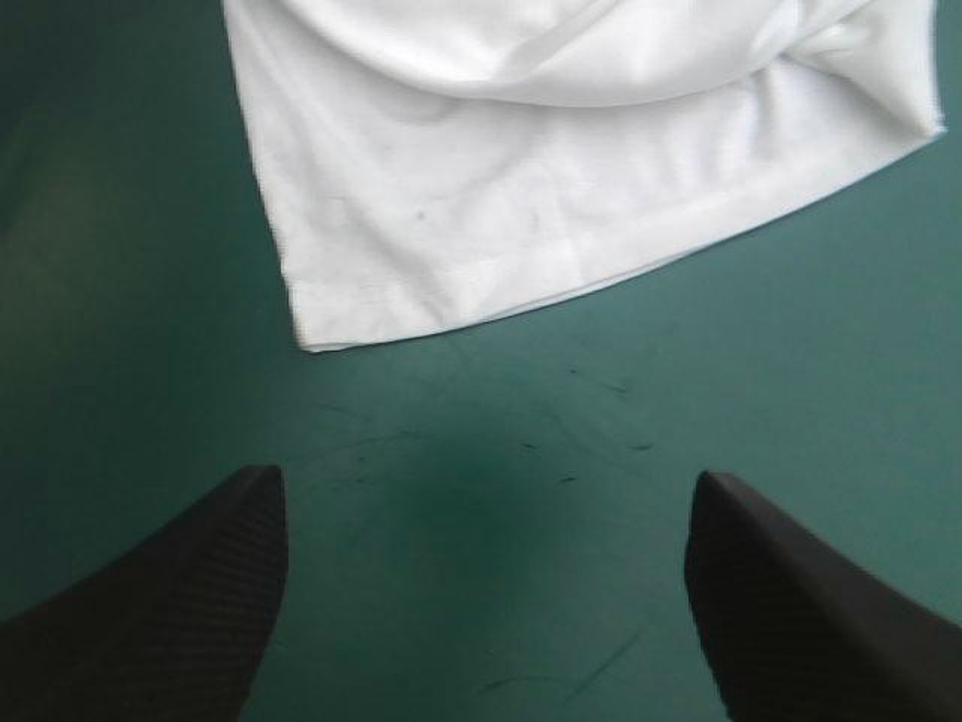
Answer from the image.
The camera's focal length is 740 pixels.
Q: left/right + up/down from the gripper axis to the T-shirt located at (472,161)
A rough figure will do.
A: 5 millimeters to the left, then 30 millimeters up.
Q: How much reach is still needed along the approach axis to get level with the T-shirt? A rough figure will do.
A: 196 millimeters.
